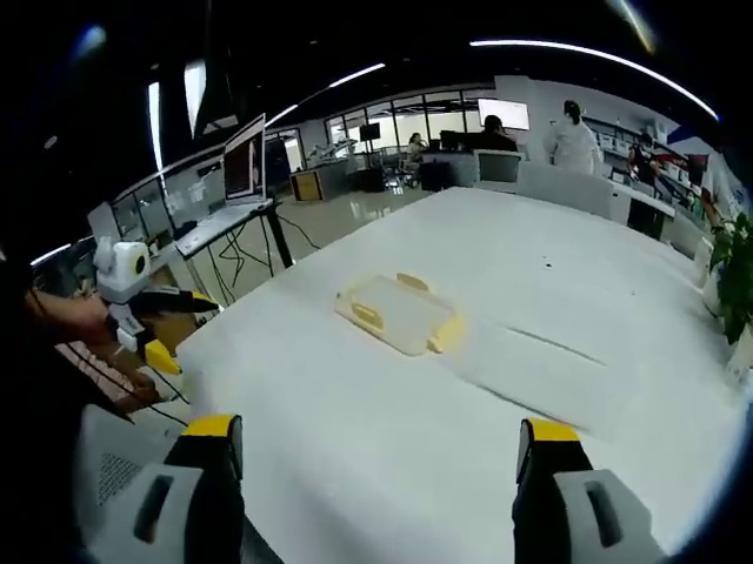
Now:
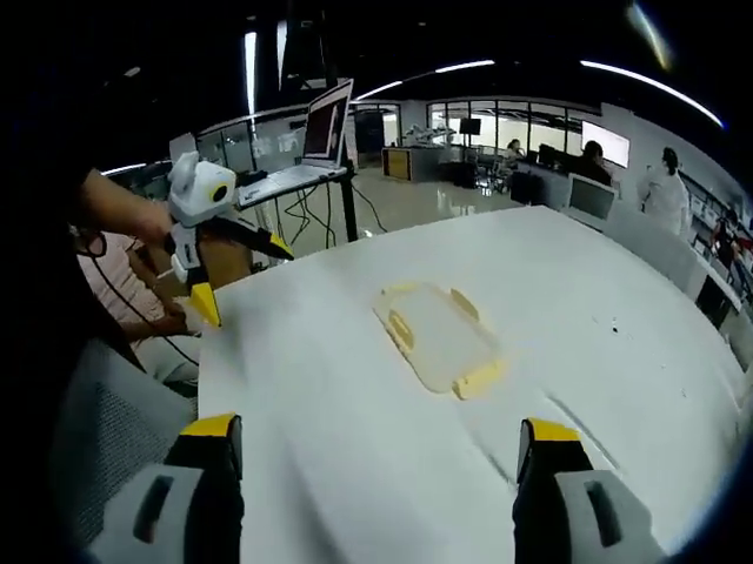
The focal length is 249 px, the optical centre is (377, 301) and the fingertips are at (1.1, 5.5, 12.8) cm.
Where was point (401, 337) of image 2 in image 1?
[369, 322]
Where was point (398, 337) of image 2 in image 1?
[366, 324]
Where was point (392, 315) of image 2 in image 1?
[355, 307]
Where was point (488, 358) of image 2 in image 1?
[450, 316]
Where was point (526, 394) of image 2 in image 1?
[491, 333]
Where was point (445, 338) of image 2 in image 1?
[407, 313]
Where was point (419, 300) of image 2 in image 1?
[376, 289]
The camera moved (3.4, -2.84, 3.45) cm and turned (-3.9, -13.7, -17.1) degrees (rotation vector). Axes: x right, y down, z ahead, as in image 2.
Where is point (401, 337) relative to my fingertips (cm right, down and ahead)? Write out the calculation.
In image 1: (369, 322)
Lens distortion: small
Corrected for the turn = (369, 322) rotated by (3.9, 13.7, 17.1) degrees = (425, 311)
Parallax in y = 311 − 337 = -26 px
Pixels from centre = 311 − 301 = 10 px
Depth = (focal length × move down − pixels from centre × move ahead) ÷ parallax = (249 × (-2.84) − 10 × 3.45) ÷ (-26) = (-707.16 − 34.5) ÷ (-26) = -741.66 ÷ (-26) = 28.5 cm
Right of the camera = (x − centre x) × depth ÷ focal length = (401 − 377) × 28.5 ÷ 249 = 2.7 cm
Down from the camera = (y − centre y) × depth ÷ focal length = (337 − 301) × 28.5 ÷ 249 = 4.1 cm
From the fingertips = (right, down, depth) − fingertips = (2.7, 4.1, 28.5) − (1.1, 5.5, 12.8) = (1.6, -1.4, 15.7) cm
Would closing now pinch that exact spot? no
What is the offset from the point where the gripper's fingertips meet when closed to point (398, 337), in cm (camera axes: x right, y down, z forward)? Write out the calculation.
In image 1: (366, 324)
Lens distortion: small
Corrected for the turn = (366, 324) rotated by (3.9, 13.7, 17.1) degrees = (421, 312)
Parallax in y = 312 − 337 = -25 px
Pixels from centre = 312 − 301 = 11 px
Depth = (focal length × move down − pixels from centre × move ahead) ÷ parallax = (249 × (-2.84) − 11 × 3.45) ÷ (-25) = (-707.16 − 37.95) ÷ (-25) = -745.11 ÷ (-25) = 29.8 cm
Right of the camera = (x − centre x) × depth ÷ focal length = (398 − 377) × 29.8 ÷ 249 = 2.5 cm
Down from the camera = (y − centre y) × depth ÷ focal length = (337 − 301) × 29.8 ÷ 249 = 4.3 cm
From the fingertips = (right, down, depth) − fingertips = (2.5, 4.3, 29.8) − (1.1, 5.5, 12.8) = (1.4, -1.2, 17.0) cm
Would closing now pinch that exact spot? no
